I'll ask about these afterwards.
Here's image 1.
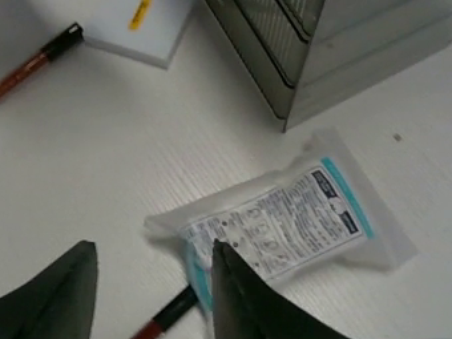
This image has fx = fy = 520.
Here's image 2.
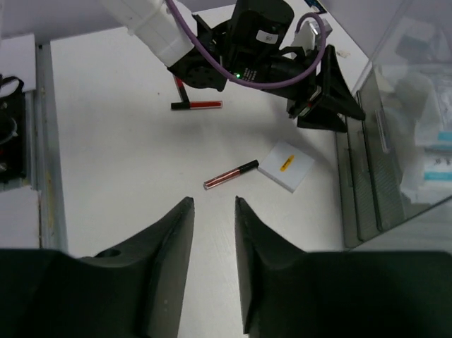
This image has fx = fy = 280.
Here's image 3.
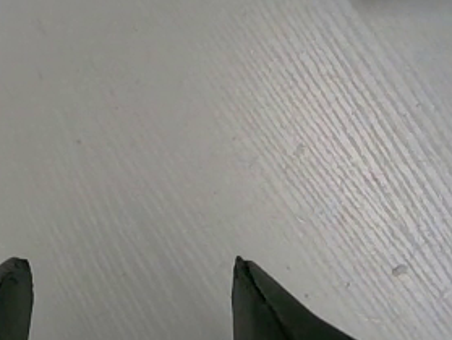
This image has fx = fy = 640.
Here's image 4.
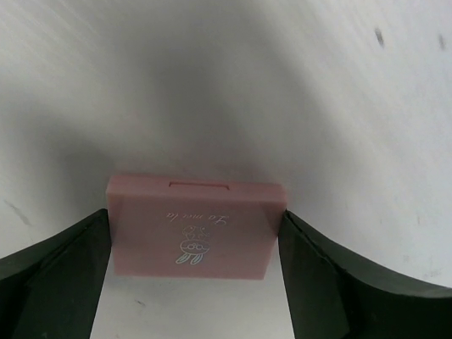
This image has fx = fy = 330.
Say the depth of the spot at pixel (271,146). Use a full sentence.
The camera is separated from the spot at pixel (271,146) by 13.5 cm.

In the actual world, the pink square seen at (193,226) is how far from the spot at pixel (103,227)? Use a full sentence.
As the crow flies, the pink square seen at (193,226) to the spot at pixel (103,227) is 3.7 cm.

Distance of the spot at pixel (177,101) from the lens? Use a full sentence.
The spot at pixel (177,101) is at a depth of 12.2 cm.

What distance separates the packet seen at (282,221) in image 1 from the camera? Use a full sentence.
The depth of the packet seen at (282,221) in image 1 is 33.8 cm.

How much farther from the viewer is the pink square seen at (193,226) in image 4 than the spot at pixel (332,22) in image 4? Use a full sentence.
Along the optical axis, the pink square seen at (193,226) in image 4 is offset behind the spot at pixel (332,22) in image 4 by 3.2 cm.

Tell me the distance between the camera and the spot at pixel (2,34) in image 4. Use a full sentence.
The spot at pixel (2,34) in image 4 appears at a camera distance of 10.5 cm.

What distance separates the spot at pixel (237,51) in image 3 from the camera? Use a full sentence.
The distance between the camera and the spot at pixel (237,51) in image 3 comes out to 29.2 cm.

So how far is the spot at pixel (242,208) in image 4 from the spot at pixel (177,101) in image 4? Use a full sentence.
The spot at pixel (242,208) in image 4 and the spot at pixel (177,101) in image 4 sit about 5.1 cm from each other.

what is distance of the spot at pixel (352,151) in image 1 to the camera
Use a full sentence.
Relative to the camera, the spot at pixel (352,151) in image 1 sits at a depth of 40.6 cm.

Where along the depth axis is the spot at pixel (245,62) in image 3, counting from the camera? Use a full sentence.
The distance between the lens and the spot at pixel (245,62) in image 3 is 29.1 cm.

